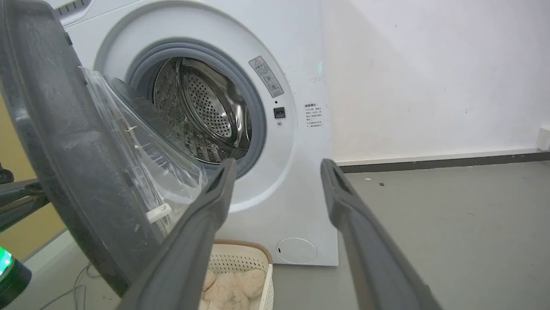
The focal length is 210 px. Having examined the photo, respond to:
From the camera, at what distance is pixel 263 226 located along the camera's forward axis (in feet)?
1.858

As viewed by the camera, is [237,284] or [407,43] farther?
[407,43]

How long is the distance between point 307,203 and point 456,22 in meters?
0.833

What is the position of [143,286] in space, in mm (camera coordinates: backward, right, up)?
(-55, -35, -35)

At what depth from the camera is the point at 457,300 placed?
0.486 metres

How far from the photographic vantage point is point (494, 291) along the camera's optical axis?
48.1cm

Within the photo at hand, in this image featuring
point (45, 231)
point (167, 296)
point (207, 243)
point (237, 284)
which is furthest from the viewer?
point (45, 231)

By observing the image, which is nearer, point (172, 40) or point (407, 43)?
point (172, 40)

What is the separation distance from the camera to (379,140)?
3.053 ft

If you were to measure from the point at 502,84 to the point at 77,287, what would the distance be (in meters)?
1.754

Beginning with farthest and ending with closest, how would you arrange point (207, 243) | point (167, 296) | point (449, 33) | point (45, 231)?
point (45, 231)
point (449, 33)
point (207, 243)
point (167, 296)

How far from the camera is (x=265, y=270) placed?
0.559 m

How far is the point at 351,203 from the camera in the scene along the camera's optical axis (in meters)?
0.081

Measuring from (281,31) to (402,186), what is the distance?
0.831 m

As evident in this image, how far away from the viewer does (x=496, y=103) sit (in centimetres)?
79.4

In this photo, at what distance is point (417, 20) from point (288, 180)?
0.752 meters

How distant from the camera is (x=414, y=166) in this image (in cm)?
95.1

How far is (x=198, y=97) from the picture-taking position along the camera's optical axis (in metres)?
0.866

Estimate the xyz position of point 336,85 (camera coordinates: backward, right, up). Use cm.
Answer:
(-85.9, 25.5, 27.9)

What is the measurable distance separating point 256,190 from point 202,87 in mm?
533

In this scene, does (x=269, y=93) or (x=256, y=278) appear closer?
(x=269, y=93)

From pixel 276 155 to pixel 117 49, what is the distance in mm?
414

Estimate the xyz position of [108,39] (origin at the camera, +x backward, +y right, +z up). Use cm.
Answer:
(-42.5, -34.7, 24.0)
